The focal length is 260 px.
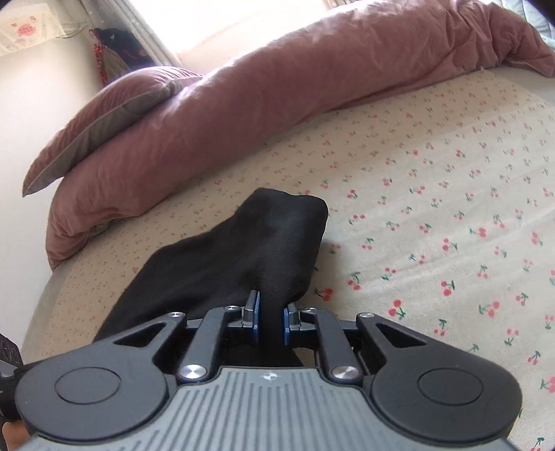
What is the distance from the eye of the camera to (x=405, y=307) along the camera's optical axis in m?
0.17

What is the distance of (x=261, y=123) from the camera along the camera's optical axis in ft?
1.45

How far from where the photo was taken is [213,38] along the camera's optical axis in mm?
1718

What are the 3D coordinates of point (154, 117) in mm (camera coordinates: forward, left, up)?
(484, 257, 266)

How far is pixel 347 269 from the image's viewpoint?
222 mm

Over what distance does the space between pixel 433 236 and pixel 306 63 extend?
1.220 ft

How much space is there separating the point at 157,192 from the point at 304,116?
0.34 meters

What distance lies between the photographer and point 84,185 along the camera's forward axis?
0.51 metres

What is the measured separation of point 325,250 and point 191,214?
0.883 feet

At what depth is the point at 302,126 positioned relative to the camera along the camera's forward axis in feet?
1.55

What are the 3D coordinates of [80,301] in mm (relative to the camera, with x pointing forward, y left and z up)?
(439, 417, -142)

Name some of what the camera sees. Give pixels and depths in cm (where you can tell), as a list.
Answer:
- sheet (451, 208): 20.7 cm
- pillow (103, 117): 47.4 cm
- pants (242, 249)

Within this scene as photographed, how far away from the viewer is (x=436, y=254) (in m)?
0.19

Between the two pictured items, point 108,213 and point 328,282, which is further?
point 108,213

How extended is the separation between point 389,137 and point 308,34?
0.28 m

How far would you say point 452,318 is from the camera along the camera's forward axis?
5.79 inches

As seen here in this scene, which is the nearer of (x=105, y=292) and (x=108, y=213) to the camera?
(x=105, y=292)

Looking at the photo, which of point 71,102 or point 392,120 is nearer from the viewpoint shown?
point 392,120
